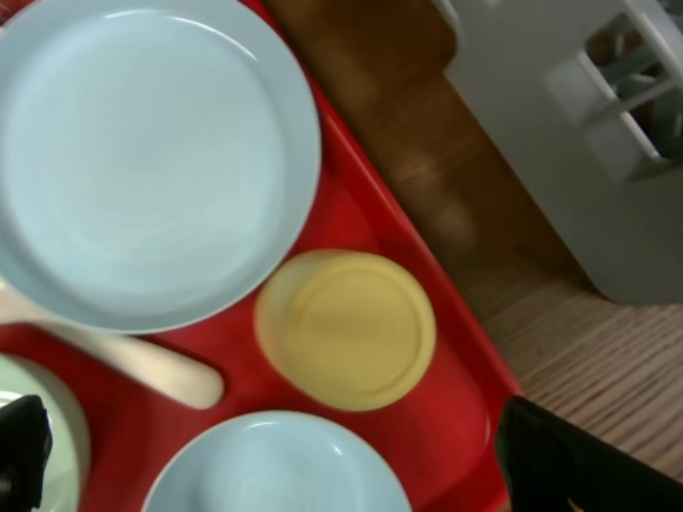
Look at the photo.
Operator: How far should I advance the hand so its fingertips are level with the pale blue plate at <278, 461>?
Robot: 9.8 cm
Operator: Relative to the gripper, how far over to the left or right is the red tray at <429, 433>?
Robot: 8.2 cm right
Operator: vertical offset, wrist-cam image, gripper line to the red tray
Robot: 12.0 cm down
Operator: 20 cm forward along the gripper axis — would that still leave it short of the red tray?
Robot: no
Operator: To point my fingers straight at the pale blue plate at <278, 461>, up or down in my image?
Robot: down
